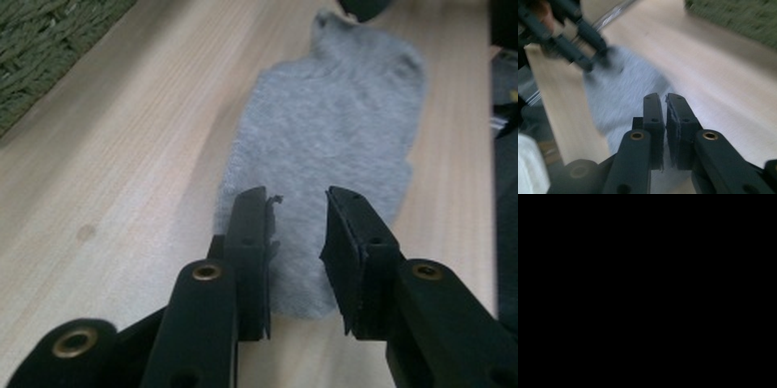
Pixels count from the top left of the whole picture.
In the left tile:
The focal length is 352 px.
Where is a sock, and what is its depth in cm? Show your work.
Pixel: (334, 122)
Edges: (237, 135), (401, 199)
Size in pixels = sqrt((401 - 237)^2 + (199 - 135)^2) = 176 px
Actual size ≈ 7.3 cm
Depth = focal length * actual size / size in pixels = 352 * 7.3 / 176 = 14.6 cm
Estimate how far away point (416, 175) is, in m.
0.160
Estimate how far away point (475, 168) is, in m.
0.167
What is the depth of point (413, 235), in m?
0.143
